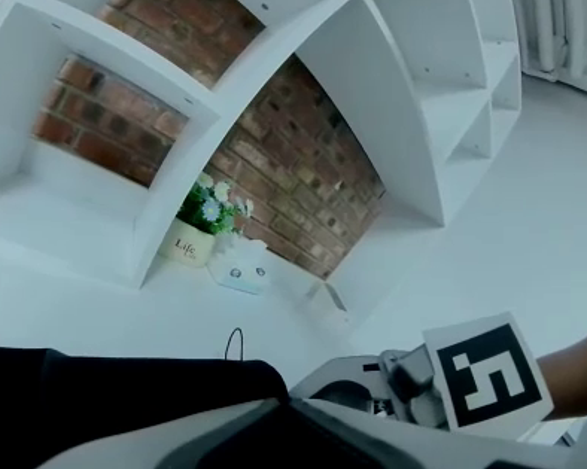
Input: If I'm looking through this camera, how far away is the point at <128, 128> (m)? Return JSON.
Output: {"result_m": 0.415}
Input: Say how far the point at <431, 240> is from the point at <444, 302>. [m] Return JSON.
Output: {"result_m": 0.222}
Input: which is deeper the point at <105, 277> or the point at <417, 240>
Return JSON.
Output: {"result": "point at <417, 240>"}
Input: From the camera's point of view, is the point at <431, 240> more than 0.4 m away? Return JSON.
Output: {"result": true}
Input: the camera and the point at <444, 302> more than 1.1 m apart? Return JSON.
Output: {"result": false}
